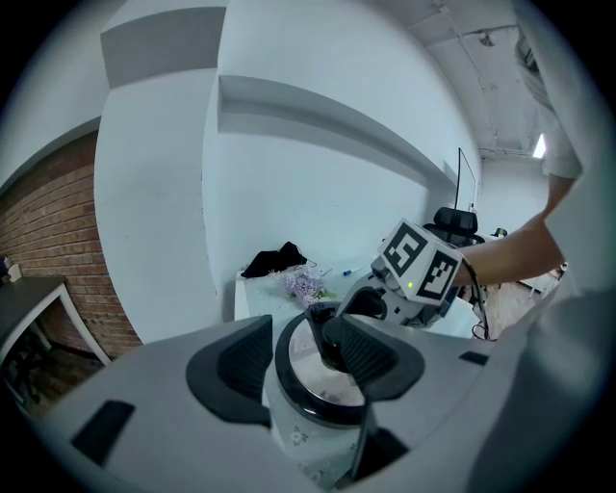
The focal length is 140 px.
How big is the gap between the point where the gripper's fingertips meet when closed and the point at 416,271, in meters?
0.104

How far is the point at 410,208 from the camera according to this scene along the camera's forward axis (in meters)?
1.077

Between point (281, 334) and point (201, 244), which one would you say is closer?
point (281, 334)

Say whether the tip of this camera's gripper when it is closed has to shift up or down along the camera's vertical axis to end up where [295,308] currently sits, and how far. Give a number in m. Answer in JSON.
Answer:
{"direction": "down", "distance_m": 0.131}

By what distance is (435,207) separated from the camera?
1316 millimetres

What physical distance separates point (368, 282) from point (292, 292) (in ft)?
0.848

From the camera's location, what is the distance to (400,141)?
66.1 cm

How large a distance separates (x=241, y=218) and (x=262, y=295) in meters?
0.334

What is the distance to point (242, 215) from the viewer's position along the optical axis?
57.4cm

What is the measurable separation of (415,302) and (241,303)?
426 millimetres

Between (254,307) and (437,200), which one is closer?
(254,307)

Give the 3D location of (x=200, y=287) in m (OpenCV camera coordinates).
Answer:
(-0.353, 0.139, 0.403)

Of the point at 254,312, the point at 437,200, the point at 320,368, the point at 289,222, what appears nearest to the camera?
the point at 320,368

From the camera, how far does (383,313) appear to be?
0.168 m

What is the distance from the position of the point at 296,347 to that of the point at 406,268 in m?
0.199

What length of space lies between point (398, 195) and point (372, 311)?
105.7 cm

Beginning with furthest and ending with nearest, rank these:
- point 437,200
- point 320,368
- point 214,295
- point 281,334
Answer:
point 437,200 → point 214,295 → point 281,334 → point 320,368

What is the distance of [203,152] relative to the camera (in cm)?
30.9

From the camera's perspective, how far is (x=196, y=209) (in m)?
0.343

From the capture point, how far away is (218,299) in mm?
450

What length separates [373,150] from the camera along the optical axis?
0.753m

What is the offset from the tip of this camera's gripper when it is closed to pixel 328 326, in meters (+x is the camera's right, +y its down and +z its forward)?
(0.023, 0.069, 0.088)

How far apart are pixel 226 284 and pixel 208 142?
58.1 cm

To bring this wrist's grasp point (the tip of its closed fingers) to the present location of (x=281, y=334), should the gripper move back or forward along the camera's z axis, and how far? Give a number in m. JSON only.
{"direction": "forward", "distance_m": 0.127}

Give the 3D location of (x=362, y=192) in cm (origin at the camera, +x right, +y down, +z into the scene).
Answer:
(32.3, -31.6, 80.4)

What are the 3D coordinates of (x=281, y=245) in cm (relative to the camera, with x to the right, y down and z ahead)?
(-12.7, 0.0, 68.9)

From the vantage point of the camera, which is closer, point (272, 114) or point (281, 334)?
point (281, 334)
